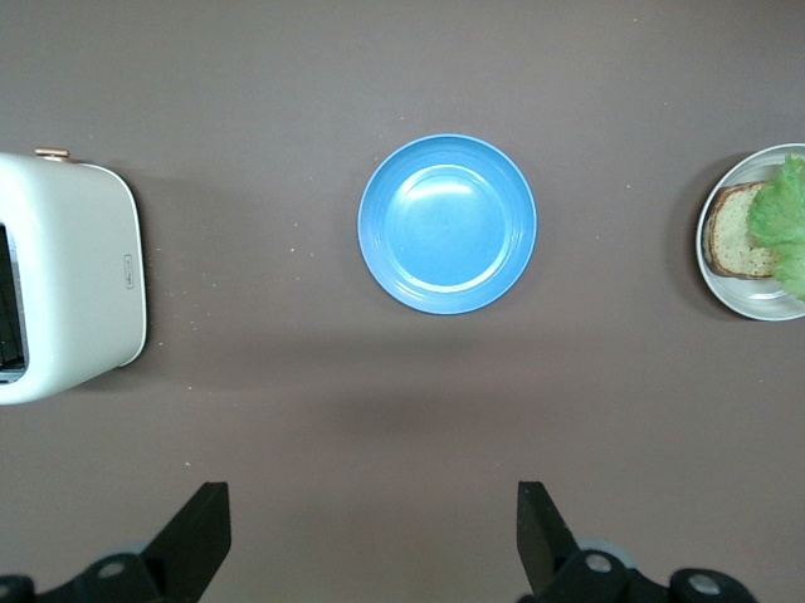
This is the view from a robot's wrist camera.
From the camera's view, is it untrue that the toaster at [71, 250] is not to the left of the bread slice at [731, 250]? Yes.
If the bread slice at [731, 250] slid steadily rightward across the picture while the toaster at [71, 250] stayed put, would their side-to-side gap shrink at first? No.
